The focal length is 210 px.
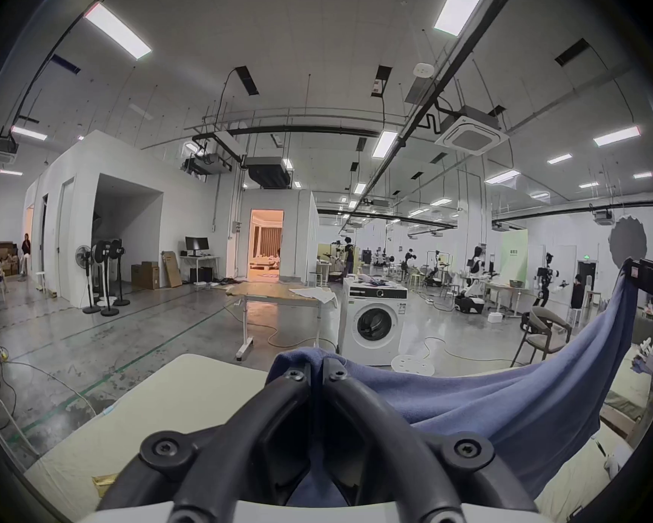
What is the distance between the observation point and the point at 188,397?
0.581 meters

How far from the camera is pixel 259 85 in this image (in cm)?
415.2

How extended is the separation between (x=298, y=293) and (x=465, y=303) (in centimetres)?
421.5

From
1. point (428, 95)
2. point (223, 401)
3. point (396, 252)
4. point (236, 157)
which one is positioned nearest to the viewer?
point (223, 401)

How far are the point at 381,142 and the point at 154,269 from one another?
5.760 metres

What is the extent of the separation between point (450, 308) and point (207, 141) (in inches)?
308.48

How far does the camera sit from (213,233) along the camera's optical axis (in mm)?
6063

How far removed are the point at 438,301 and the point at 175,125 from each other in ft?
33.516

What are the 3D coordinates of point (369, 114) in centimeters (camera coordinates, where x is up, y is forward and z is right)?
(433.4, 527.4, 129.7)

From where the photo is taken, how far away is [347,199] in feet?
29.335

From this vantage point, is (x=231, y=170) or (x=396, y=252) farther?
(x=396, y=252)

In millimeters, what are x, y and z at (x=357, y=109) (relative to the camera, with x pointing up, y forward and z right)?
(4381, 5127, 947)

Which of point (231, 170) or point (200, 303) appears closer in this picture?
point (200, 303)

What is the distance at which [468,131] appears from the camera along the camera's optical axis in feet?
8.569

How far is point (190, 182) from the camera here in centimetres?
500.7

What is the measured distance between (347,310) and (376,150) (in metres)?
3.801

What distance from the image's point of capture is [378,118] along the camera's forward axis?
5.468 m

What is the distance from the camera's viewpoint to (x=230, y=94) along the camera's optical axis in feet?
14.241

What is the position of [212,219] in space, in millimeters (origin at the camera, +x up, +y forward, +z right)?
(1344, 6046, -3598)

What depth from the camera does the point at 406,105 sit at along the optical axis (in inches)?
181.63

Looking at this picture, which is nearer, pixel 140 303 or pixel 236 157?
pixel 140 303

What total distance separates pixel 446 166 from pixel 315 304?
8.927 metres

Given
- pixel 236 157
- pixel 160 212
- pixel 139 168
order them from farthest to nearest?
pixel 236 157, pixel 160 212, pixel 139 168
